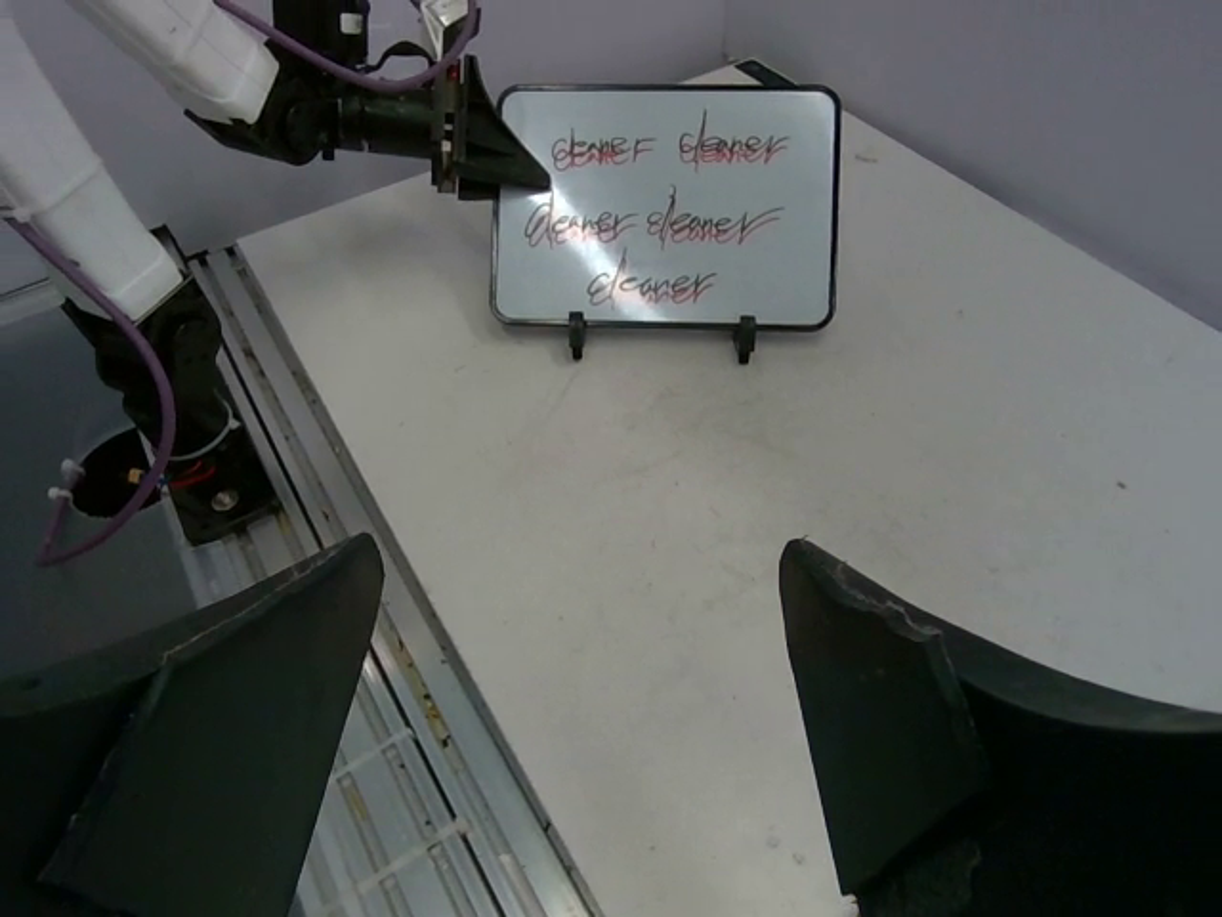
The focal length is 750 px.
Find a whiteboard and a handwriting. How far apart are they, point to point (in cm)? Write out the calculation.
Whiteboard: at (684, 211), depth ≈ 64.6 cm
Handwriting: at (697, 148), depth ≈ 64.4 cm
Offset across the image ≈ 5.5 cm
Depth offset = 64.6 − 64.4 = 0.2 cm
Distance = √(offset across the image² + depth offset²) = √(5.5² + 0.2²) = 5.5 cm
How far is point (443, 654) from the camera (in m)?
0.501
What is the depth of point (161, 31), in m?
0.447
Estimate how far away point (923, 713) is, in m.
0.085
